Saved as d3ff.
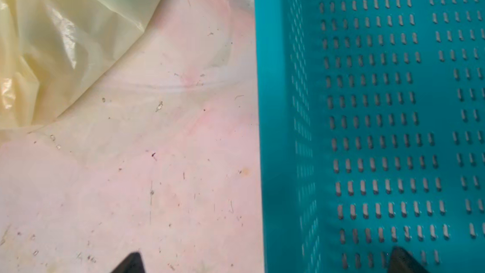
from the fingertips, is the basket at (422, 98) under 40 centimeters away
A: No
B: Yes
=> B
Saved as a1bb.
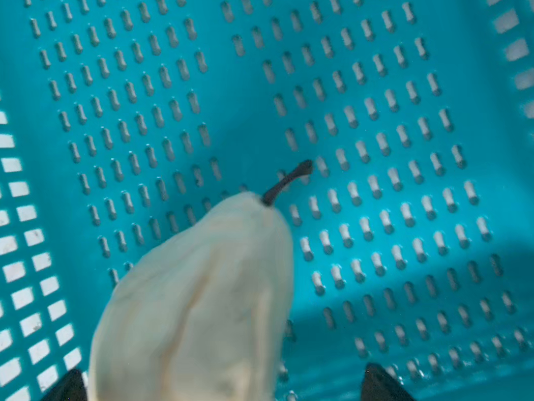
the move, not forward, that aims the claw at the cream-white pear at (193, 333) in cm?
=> left 0.6 centimeters, then up 0.8 centimeters
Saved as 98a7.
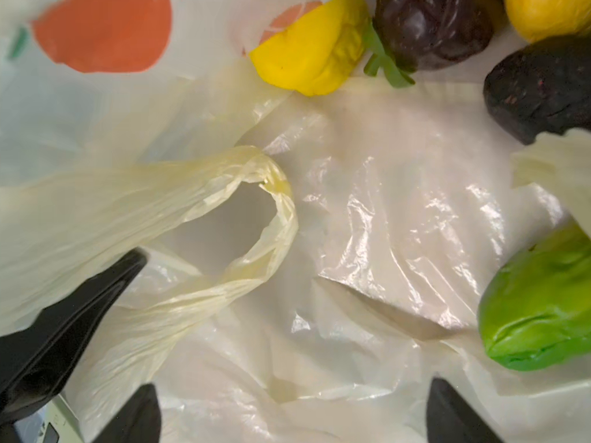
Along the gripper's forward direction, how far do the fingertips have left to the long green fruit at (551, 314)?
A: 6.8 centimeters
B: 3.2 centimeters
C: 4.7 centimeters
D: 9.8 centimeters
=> C
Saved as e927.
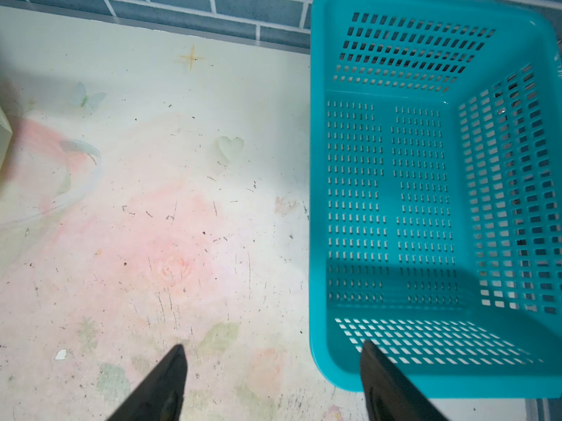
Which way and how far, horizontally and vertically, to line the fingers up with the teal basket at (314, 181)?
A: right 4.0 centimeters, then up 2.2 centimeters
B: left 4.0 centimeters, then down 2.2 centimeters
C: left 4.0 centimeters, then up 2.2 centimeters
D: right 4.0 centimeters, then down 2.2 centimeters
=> A
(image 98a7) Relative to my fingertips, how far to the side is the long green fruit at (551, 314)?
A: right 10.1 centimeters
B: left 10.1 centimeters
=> A
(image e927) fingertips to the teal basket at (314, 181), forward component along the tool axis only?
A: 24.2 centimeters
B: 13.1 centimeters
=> B
